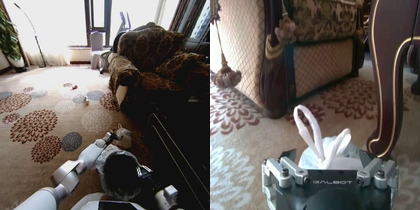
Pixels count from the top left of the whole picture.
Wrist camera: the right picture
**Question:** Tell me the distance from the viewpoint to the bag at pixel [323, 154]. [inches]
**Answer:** 10.6 in

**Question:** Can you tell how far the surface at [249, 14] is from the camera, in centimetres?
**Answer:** 60.3 cm

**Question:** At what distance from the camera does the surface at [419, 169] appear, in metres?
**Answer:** 0.453 m

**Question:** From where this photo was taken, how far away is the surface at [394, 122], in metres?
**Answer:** 0.430 m

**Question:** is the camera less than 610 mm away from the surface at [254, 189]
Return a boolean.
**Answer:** True

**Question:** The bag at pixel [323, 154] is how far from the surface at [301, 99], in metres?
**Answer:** 0.645 m

